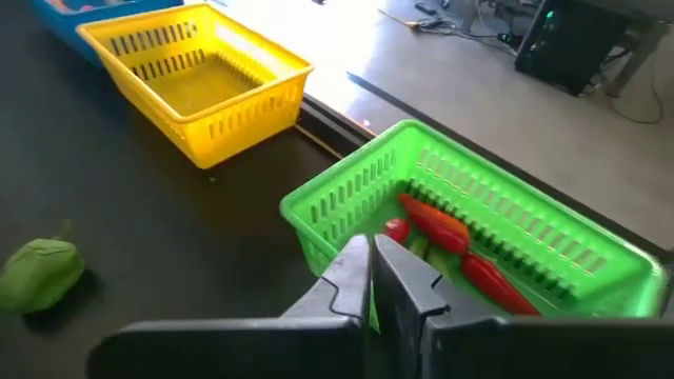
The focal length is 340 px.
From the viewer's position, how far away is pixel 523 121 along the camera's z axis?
192.5 cm

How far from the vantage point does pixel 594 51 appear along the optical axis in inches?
80.78

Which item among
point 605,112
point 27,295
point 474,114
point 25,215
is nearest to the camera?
point 27,295

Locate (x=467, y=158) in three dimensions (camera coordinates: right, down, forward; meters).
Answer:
(0.073, -0.019, 0.203)

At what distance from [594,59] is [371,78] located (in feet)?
4.514

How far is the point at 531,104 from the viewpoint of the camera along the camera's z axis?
2.062 meters

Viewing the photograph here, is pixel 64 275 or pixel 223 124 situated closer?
pixel 64 275

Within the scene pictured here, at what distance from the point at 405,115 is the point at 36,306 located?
179.4 centimetres

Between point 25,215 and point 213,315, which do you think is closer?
point 213,315

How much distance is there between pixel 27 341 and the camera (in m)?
0.163

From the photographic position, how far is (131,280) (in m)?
0.189

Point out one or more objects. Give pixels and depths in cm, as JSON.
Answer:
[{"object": "green basket", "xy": [548, 253], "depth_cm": 19.1}]

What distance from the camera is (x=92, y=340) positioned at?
0.545ft

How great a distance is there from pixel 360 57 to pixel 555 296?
2236mm

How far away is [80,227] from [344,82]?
1.908m

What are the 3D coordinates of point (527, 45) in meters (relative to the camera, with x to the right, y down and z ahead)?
(1.223, -0.964, 2.264)

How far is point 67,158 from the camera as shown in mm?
244

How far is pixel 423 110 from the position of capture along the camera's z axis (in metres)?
1.886
